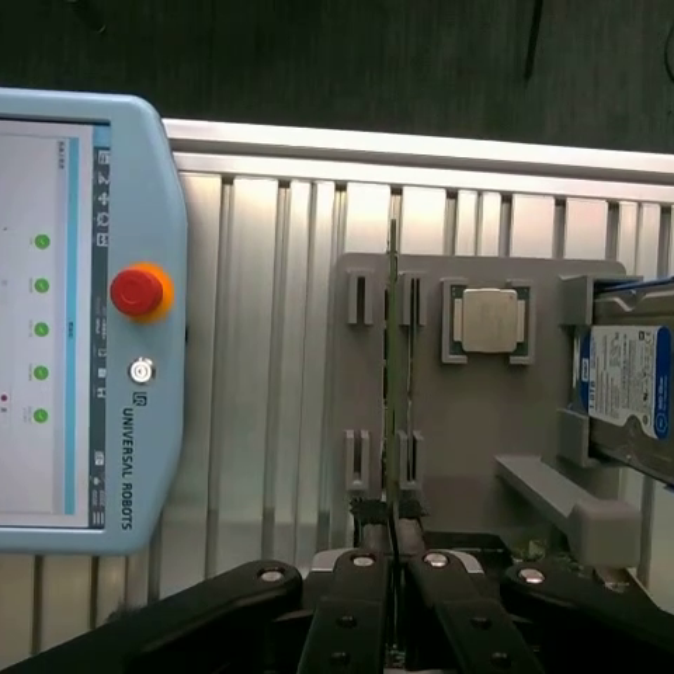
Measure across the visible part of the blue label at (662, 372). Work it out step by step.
True size ≈ 5.6 cm
Endpoints: (661, 437), (664, 328)
Size in pixels = √((664 − 661)² + (437 − 328)²) = 109 px
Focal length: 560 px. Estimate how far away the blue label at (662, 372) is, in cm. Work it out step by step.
Depth = focal length × true size / size in pixels = 560 × 5.6 / 109 = 28.8 cm
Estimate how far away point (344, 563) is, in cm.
10.8
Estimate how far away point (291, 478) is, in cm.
39.6
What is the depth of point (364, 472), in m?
0.371
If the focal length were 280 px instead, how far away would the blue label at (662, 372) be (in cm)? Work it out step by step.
Depth = focal length × true size / size in pixels = 280 × 5.6 / 109 = 14.4 cm
